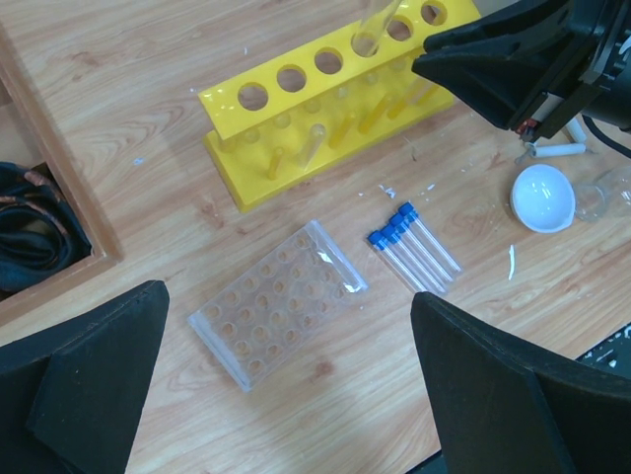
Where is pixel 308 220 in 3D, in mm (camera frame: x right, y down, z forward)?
(-7, -15, 390)

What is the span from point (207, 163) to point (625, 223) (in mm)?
422

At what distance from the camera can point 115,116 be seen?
1.218 feet

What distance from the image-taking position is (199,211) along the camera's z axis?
37.4 centimetres

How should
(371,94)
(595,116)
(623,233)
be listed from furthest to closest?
(623,233)
(371,94)
(595,116)

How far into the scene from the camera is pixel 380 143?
41.3cm

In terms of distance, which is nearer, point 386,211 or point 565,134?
point 386,211

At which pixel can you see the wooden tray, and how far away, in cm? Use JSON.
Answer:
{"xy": [51, 138], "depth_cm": 34.2}

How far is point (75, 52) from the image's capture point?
372mm

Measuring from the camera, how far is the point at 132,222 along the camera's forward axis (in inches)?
14.25

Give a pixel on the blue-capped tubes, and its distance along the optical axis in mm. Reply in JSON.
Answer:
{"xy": [412, 247], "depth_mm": 403}

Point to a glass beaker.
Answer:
(628, 190)

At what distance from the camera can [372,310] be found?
39.0 cm

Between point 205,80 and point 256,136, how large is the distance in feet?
0.26

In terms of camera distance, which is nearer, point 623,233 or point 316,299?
point 316,299

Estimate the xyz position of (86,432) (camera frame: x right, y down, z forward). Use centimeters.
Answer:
(-5.1, 4.3, 9.0)

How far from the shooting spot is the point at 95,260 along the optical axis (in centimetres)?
30.7

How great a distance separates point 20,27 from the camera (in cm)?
36.6

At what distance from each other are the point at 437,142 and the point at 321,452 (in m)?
0.31

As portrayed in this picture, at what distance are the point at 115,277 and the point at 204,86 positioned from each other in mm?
191

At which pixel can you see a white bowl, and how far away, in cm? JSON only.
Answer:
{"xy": [542, 197], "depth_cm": 42.0}
